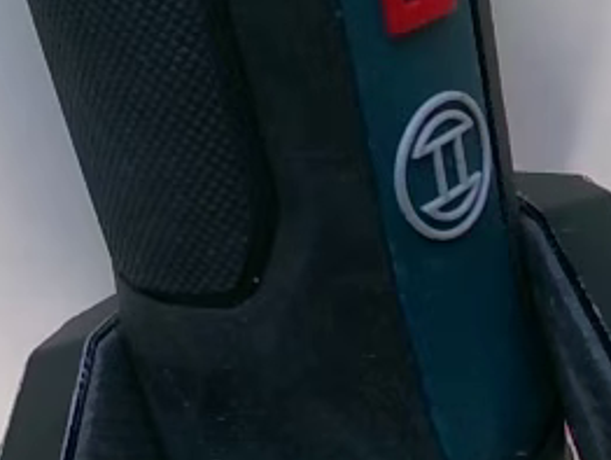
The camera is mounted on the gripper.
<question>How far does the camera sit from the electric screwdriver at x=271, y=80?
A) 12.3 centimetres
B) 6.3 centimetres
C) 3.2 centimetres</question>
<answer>B</answer>
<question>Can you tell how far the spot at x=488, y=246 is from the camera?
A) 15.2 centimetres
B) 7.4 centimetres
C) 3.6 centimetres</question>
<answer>B</answer>
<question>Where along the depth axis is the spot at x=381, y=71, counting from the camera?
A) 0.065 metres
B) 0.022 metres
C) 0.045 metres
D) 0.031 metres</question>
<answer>A</answer>
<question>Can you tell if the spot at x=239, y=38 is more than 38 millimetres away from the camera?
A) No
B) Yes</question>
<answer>B</answer>
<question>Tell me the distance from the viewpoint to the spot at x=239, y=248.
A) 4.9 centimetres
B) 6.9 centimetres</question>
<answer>B</answer>
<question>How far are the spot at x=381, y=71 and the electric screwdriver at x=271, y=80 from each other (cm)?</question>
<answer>0.8 centimetres</answer>
